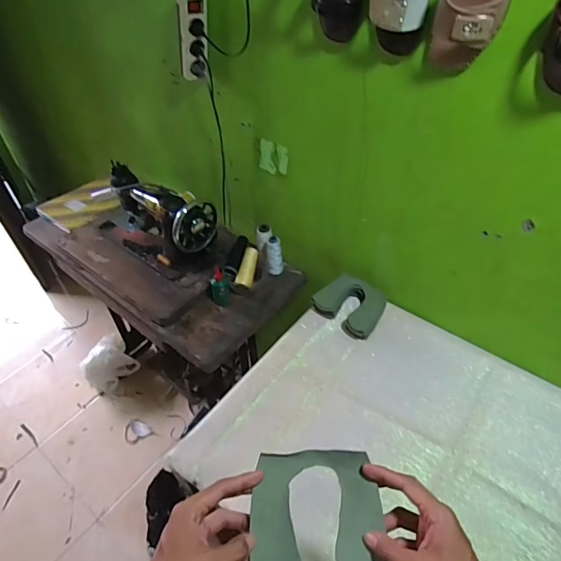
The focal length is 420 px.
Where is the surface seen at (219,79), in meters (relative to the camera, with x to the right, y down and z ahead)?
(-0.141, -0.464, 0.964)

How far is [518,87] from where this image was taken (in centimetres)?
60.8

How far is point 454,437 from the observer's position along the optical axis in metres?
0.807

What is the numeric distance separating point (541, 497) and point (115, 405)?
5.028 feet

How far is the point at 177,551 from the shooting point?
36.7cm

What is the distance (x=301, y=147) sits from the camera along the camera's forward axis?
963 millimetres

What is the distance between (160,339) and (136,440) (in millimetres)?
752

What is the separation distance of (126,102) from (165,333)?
0.847 meters

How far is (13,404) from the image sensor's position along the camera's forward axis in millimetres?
1733

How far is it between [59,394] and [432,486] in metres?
1.570

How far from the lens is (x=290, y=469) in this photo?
0.454 metres

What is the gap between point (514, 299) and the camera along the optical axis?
2.666ft

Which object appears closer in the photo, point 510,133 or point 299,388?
point 510,133

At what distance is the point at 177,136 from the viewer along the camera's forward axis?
4.088ft

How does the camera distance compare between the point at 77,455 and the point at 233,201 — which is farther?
the point at 77,455

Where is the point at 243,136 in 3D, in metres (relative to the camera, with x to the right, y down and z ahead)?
(-0.093, -0.361, 1.047)

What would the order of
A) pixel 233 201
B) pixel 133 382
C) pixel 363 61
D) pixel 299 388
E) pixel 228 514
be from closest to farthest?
pixel 228 514 < pixel 363 61 < pixel 299 388 < pixel 233 201 < pixel 133 382

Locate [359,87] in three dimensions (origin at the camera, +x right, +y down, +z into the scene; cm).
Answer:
(14.6, -35.8, 77.2)

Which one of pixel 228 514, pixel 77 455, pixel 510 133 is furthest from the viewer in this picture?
pixel 77 455

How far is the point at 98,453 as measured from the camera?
157.8 centimetres

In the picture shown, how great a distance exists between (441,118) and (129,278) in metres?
0.850

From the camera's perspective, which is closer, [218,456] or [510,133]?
[510,133]

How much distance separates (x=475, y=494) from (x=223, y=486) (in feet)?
1.783
